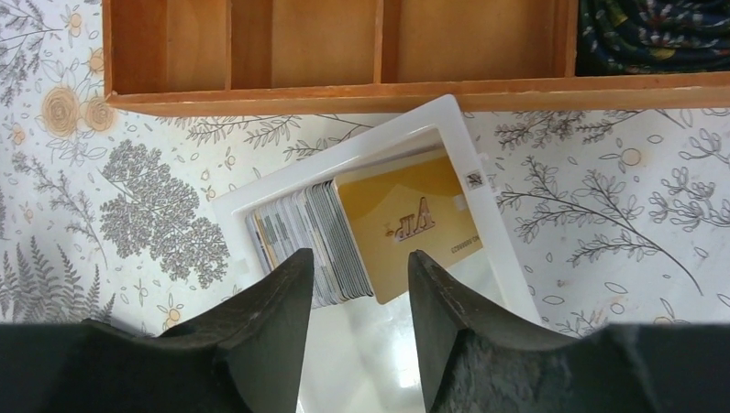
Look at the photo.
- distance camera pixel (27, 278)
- Somewhere near 33.6 cm.
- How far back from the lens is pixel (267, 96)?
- Looks like 20.7 cm.
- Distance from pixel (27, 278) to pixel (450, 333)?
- That's roughly 40.4 cm.
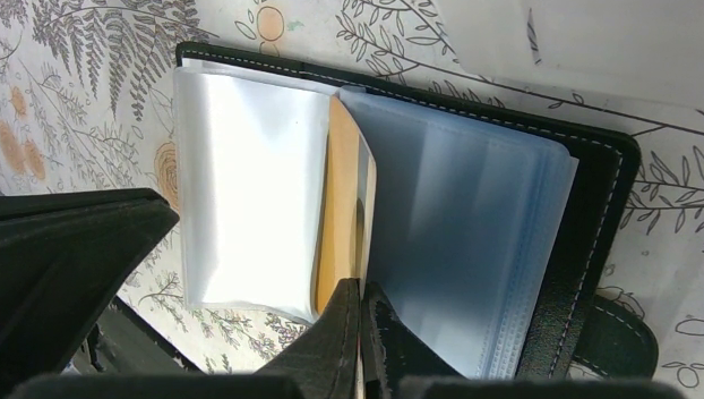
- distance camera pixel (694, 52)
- Somewhere near 9.6 cm.
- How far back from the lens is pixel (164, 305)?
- Looks like 27.9 cm.
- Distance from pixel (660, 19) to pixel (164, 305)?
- That's roughly 26.6 cm.
